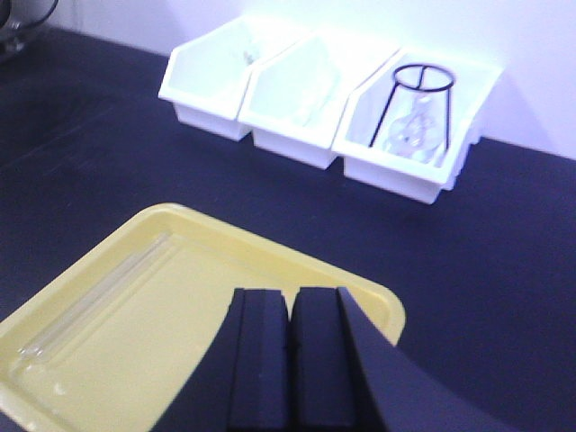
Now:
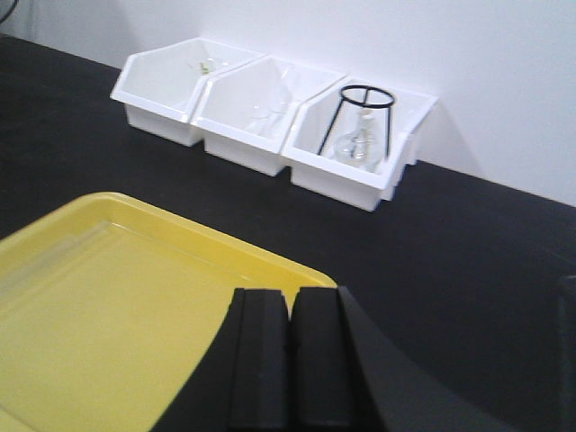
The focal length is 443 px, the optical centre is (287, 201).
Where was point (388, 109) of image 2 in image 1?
[447, 91]
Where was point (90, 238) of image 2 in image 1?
[151, 252]
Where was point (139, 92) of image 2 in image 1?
[186, 87]
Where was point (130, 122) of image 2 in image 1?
[179, 119]
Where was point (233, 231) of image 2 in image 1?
[288, 236]
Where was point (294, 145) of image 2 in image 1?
[346, 138]
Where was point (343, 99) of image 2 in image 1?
[396, 84]
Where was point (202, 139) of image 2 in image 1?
[250, 133]
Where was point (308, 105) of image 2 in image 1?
[358, 93]
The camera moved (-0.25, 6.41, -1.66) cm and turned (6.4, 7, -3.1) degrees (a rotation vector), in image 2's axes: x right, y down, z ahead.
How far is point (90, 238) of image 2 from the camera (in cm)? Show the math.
In image 1: (151, 252)
Lens distortion: small
With the camera's turn undone = (151, 252) rotated by (-6.4, -7, 3.1) degrees = (82, 297)
Shift in y = 297 - 238 = 59 px
Pixels from centre = 297 - 201 = 96 px
Depth = (focal length * move down - pixels from centre * move ahead) / shift = (443 * 6.41 - 96 * (-1.66)) / 59 = (2839.63 - (-159.36)) / 59 = 2998.99 / 59 = 50.8 cm
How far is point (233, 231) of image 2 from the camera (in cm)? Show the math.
In image 1: (288, 236)
Lens distortion: small
With the camera's turn undone = (288, 236) rotated by (-6.4, -7, 3.1) degrees = (230, 285)
Shift in y = 285 - 231 = 54 px
Pixels from centre = 285 - 201 = 84 px
Depth = (focal length * move down - pixels from centre * move ahead) / shift = (443 * 6.41 - 84 * (-1.66)) / 54 = (2839.63 - (-139.44)) / 54 = 2979.07 / 54 = 55.2 cm
